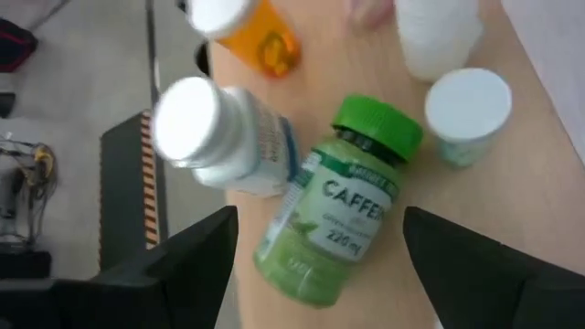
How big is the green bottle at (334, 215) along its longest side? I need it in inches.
Probably 3.7 inches.
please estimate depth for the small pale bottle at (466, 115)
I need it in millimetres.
I'd estimate 101 millimetres.
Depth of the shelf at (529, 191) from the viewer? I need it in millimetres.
It's 138 millimetres away.
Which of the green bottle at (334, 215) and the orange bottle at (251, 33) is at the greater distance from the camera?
The orange bottle.
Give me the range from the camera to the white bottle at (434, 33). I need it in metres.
Maybe 0.126 metres.
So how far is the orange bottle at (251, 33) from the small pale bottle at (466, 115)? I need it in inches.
About 4.9 inches.
